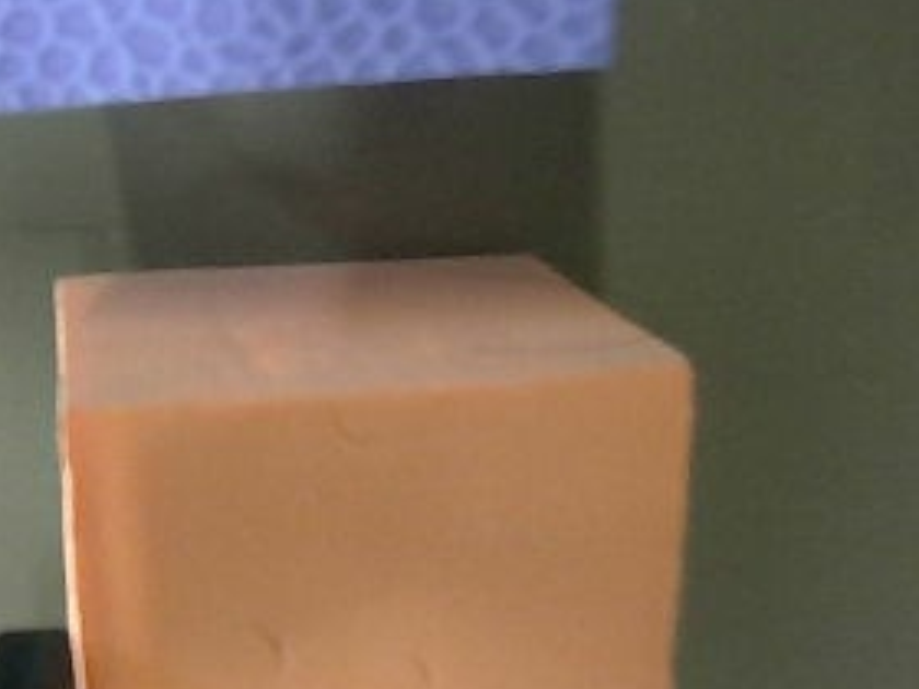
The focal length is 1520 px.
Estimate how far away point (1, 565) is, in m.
0.19
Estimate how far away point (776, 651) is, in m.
0.20
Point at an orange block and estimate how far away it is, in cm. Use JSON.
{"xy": [375, 493], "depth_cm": 13.5}
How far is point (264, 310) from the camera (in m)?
0.17
